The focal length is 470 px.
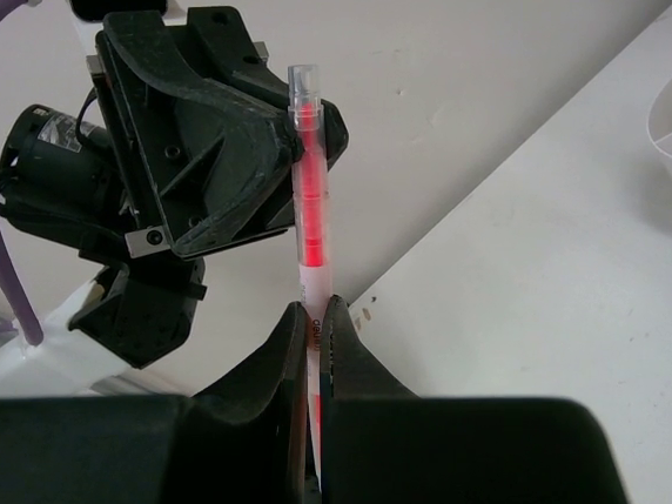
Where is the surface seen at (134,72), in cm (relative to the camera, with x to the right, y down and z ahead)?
(-7.3, -6.5, 16.6)

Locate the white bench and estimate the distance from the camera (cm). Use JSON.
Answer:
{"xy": [524, 317], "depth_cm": 47.5}

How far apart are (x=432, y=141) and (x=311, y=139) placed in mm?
555

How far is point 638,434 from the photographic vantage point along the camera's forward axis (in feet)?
1.117

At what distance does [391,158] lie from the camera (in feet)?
2.120

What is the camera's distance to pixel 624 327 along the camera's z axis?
394mm

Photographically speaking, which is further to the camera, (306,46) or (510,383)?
(306,46)

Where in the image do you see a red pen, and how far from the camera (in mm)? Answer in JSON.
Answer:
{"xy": [310, 216], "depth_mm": 132}

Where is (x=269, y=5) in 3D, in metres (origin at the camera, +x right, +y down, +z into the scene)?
(-0.077, -0.285, 0.531)

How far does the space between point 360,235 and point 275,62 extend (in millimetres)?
268

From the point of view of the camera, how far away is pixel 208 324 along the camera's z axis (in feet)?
2.341

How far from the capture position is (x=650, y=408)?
1.130 ft

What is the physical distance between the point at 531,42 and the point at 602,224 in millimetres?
286

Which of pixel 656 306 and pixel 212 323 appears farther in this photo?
pixel 212 323

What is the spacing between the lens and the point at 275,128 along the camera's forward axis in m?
0.119

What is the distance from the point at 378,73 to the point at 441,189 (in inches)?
7.60

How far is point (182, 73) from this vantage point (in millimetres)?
158

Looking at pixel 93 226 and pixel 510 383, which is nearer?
pixel 93 226

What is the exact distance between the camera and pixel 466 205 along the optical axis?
65.2cm
